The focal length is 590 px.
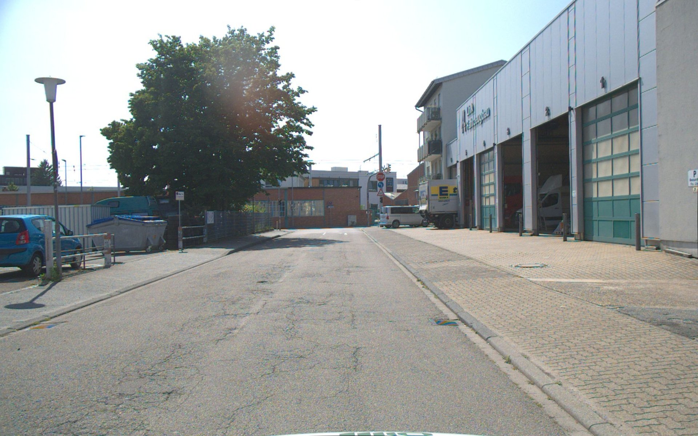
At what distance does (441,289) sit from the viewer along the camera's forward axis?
1188 centimetres

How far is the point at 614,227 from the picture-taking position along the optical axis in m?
19.6

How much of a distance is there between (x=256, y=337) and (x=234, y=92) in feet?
107

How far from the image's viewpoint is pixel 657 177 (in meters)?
16.4

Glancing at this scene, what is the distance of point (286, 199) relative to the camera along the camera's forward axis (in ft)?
254

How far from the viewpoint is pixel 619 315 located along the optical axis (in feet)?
25.6

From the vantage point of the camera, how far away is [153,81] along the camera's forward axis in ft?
113

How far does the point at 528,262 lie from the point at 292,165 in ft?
80.3

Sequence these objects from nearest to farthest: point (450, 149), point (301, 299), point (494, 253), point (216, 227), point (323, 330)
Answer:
1. point (323, 330)
2. point (301, 299)
3. point (494, 253)
4. point (216, 227)
5. point (450, 149)

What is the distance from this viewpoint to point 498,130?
109 feet

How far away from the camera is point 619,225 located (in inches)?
755

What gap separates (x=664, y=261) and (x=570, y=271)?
265 centimetres

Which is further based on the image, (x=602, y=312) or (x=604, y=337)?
(x=602, y=312)

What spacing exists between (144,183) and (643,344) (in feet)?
108

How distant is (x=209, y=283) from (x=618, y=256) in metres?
10.6

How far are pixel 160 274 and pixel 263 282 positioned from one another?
3.90 m

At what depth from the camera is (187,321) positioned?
8.71m

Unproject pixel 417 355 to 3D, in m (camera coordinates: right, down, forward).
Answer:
(0.70, 1.50, 6.55)

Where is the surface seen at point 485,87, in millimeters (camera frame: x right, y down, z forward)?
(7965, -7376, 35838)

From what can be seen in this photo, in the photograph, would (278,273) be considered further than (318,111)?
No

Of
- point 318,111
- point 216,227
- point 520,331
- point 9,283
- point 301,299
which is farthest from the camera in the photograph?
point 318,111

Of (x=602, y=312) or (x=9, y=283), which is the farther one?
(x=9, y=283)

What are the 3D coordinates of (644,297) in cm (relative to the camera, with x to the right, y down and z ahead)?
(479, 130, 969)
